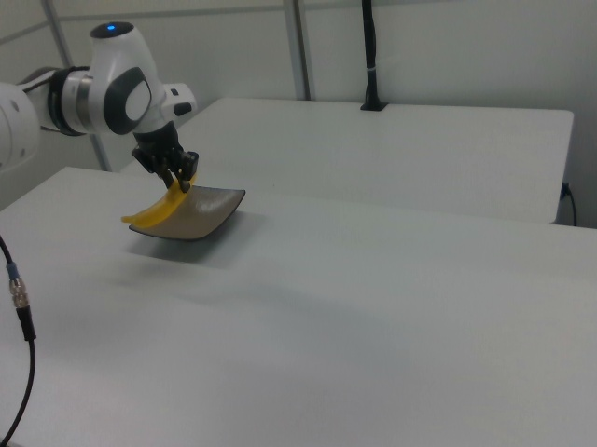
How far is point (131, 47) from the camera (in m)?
0.883
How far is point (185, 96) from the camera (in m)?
1.001
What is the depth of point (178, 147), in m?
1.065
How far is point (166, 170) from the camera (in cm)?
113.9
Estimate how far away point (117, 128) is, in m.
0.872
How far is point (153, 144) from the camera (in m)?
1.023
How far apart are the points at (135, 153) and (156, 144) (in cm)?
9.6
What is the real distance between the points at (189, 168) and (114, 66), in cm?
26.1
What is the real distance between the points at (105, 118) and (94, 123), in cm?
2.3
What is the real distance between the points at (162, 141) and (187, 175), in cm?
9.6
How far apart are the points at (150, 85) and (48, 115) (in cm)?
16.7
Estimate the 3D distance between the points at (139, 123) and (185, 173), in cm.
15.0
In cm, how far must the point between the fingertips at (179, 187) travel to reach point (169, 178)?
2.8
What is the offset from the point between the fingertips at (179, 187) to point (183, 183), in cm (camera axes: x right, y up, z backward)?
1.4, 0.5, 3.2
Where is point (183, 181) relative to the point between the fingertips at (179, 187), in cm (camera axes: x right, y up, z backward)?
1.5, 1.1, 3.5
